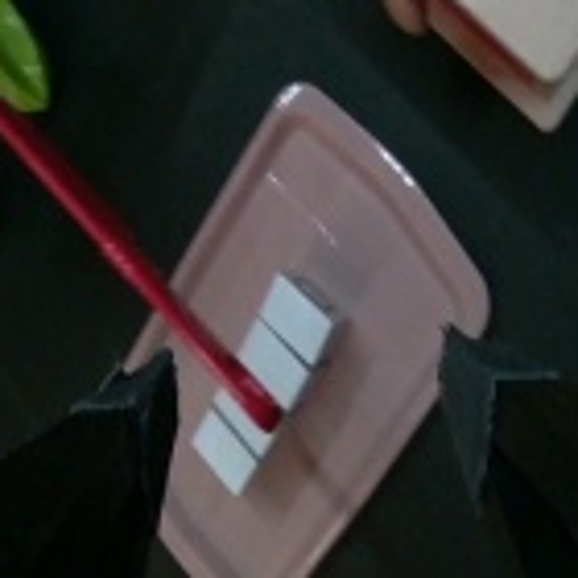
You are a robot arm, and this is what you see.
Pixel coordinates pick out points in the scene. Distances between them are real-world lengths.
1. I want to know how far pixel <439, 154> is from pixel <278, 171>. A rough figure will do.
From pixel <439, 154> to pixel <278, 171> it is 9 cm.
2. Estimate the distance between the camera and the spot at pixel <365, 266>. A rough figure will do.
From the viewpoint of this photo, the spot at pixel <365, 266> is 36 cm away.
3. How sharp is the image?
Blurry and low resolution
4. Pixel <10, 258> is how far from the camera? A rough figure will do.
Seen from the camera, pixel <10, 258> lies at a depth of 46 cm.
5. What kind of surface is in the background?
The background is a dark, nearly black surface.
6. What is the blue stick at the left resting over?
The stick is red, not blue, and it extends over the white blocks.
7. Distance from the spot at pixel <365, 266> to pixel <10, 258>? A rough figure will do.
The segment joining pixel <10, 258> and the spot at pixel <365, 266> has a length of 26 cm.
